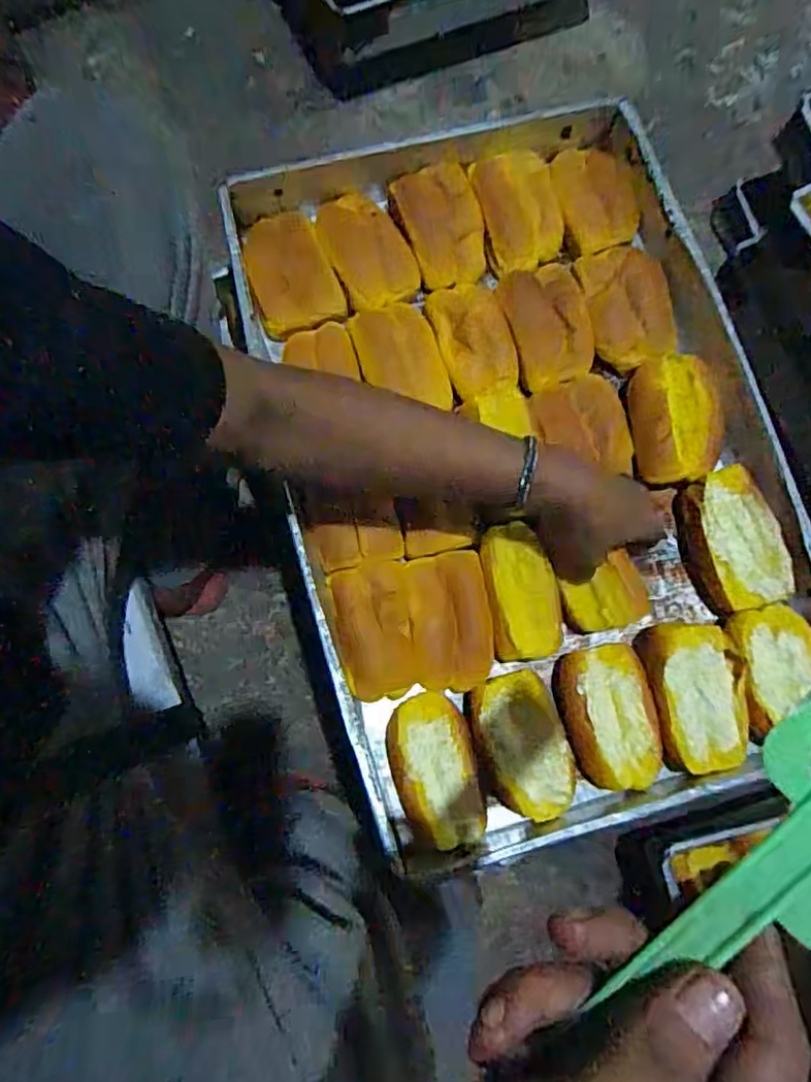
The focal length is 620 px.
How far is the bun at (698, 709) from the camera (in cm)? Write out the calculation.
Edge pixels: (678, 623), (723, 773)
Physical size: about 13.0 cm
Apparent size = sqrt((723 - 678)^2 + (773 - 623)^2) = 157 px
Depth = focal length * physical size / apparent size = 620 * 13.0 / 157 = 51.3 cm
